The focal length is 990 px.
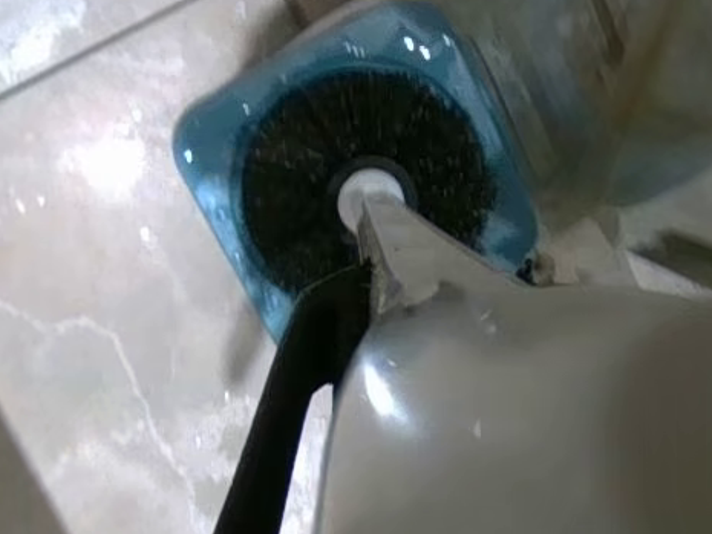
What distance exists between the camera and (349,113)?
0.33m

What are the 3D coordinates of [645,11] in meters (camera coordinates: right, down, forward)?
(0.142, -0.125, 0.501)

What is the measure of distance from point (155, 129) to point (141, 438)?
161mm

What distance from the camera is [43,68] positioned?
0.48 metres

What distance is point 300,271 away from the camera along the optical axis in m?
0.33

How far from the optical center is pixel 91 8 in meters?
0.48

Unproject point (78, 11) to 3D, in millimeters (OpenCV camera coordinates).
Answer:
(-133, -121, 480)

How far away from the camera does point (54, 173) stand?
0.49 metres

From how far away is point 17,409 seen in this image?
1.651ft

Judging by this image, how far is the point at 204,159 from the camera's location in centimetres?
32.9

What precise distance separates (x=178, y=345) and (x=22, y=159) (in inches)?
4.73

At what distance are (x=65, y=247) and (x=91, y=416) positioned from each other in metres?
0.09

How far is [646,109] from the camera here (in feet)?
1.68

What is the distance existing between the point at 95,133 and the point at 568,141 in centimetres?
23.6

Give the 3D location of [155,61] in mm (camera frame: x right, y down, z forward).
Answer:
(-98, -100, 491)

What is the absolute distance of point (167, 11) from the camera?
1.601 feet
